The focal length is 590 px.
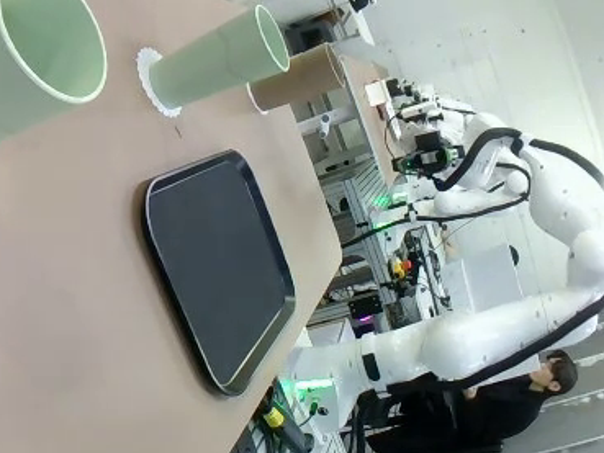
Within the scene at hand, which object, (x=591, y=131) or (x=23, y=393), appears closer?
(x=23, y=393)

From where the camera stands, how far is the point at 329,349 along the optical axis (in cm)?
120.2

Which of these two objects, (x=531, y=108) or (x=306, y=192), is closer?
(x=306, y=192)

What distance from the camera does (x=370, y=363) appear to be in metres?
1.159

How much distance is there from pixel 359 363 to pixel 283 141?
0.491 m

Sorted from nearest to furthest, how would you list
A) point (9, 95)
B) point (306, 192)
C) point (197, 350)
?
point (9, 95)
point (197, 350)
point (306, 192)

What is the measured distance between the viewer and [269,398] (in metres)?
1.023

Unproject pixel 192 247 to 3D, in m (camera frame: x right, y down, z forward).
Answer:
(-0.130, 0.024, 0.699)

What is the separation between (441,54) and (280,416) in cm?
436.1

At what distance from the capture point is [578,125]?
4656 mm

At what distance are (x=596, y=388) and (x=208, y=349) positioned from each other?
423.3 cm

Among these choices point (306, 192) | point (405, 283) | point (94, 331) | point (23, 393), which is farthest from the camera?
point (405, 283)

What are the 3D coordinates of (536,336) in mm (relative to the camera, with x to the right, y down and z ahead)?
(461, 204, 1090)

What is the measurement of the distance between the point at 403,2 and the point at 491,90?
104.1cm

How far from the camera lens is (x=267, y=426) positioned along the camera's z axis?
1.025 m

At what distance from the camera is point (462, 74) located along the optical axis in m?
4.799

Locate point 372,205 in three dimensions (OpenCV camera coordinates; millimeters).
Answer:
(345, -107, 2901)

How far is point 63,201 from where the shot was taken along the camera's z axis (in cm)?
49.1

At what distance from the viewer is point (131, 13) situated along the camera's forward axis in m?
0.740

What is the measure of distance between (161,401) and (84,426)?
4.79 inches

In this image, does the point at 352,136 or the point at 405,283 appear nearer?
the point at 405,283

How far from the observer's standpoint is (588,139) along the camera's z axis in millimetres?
4652

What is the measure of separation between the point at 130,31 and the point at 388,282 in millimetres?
2292
